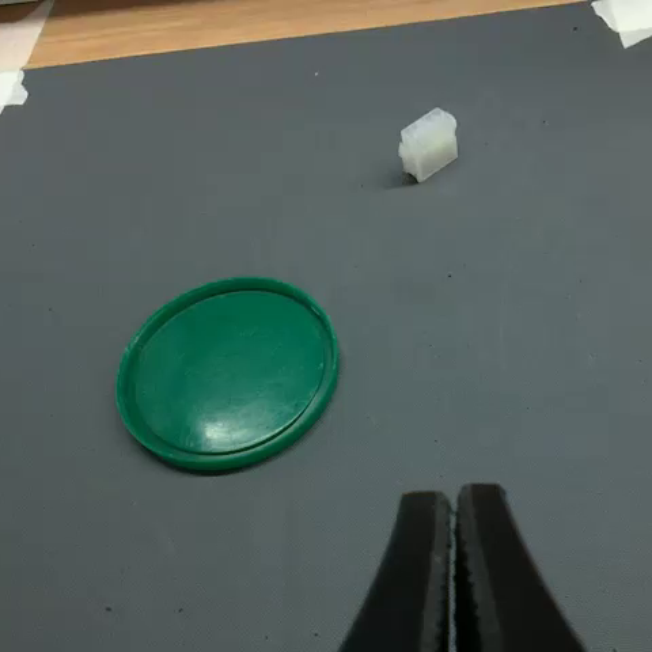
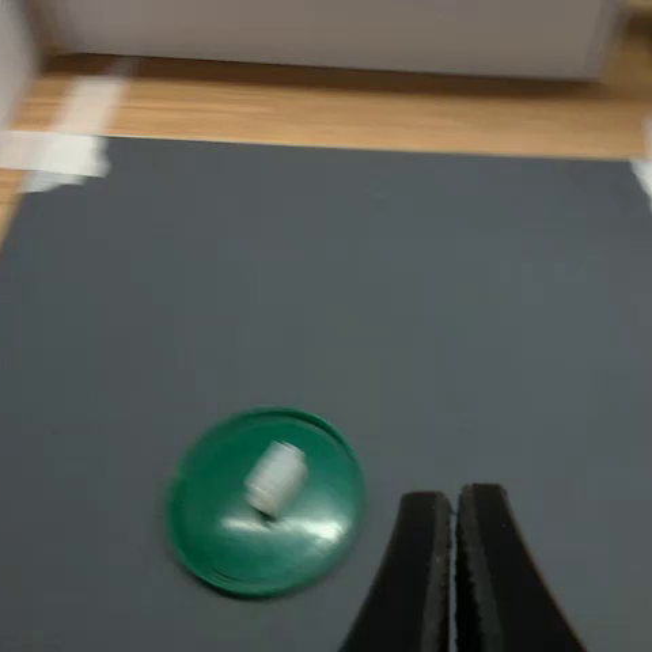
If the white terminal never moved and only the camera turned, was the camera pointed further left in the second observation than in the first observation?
No
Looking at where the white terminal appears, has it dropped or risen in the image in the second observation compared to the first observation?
Dropped
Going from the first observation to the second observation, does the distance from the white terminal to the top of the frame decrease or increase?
Increase
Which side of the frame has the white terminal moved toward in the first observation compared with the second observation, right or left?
Right
